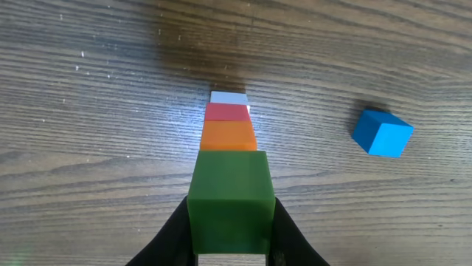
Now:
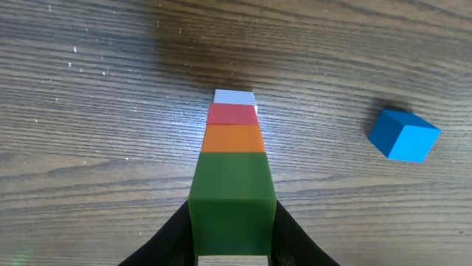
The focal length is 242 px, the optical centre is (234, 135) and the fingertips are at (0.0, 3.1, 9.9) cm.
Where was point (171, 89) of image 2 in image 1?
[170, 90]
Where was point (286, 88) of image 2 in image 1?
[276, 90]
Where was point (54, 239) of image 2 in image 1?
[55, 237]
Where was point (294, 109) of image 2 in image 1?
[283, 110]
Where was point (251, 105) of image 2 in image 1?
[245, 105]
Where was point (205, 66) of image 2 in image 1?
[202, 70]
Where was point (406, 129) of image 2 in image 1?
[383, 127]
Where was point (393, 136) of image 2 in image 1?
[372, 134]
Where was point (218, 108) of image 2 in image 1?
[215, 108]
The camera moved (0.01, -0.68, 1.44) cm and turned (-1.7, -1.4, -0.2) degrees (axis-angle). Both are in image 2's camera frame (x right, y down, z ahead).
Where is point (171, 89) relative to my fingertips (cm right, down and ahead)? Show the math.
Match in image 1: (170, 90)
Lens distortion: small
Without the rotation = (170, 90) rotated by (1.7, 1.4, 0.2) degrees = (176, 83)
Disparity in y = 83 - 89 = -6 px, too small to triangulate
Estimated depth: about 16.1 cm
Right of the camera = (x - centre x) * depth / focal length = (171 - 234) * 16.1 / 242 = -4.2 cm
Down from the camera = (y - centre y) * depth / focal length = (89 - 135) * 16.1 / 242 = -3.1 cm
Offset = (right, down, depth) - fingertips = (-4.2, -3.1, 16.1) - (0.0, 3.1, 9.9) = (-4.2, -6.2, 6.2) cm
If I closed now, would that point be between the fingertips? no
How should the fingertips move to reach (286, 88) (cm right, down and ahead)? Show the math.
Match in image 1: (276, 90)
Lens distortion: small
Without the rotation = (276, 90) rotated by (1.7, 1.4, 0.2) degrees = (283, 82)
Disparity in y = 82 - 88 = -6 px, too small to triangulate
Estimated depth: about 16.3 cm
Right of the camera = (x - centre x) * depth / focal length = (286 - 234) * 16.3 / 242 = 3.5 cm
Down from the camera = (y - centre y) * depth / focal length = (88 - 135) * 16.3 / 242 = -3.2 cm
Offset = (right, down, depth) - fingertips = (3.5, -3.2, 16.3) - (0.0, 3.1, 9.9) = (3.5, -6.3, 6.4) cm
If I closed now, would that point be between the fingertips? no
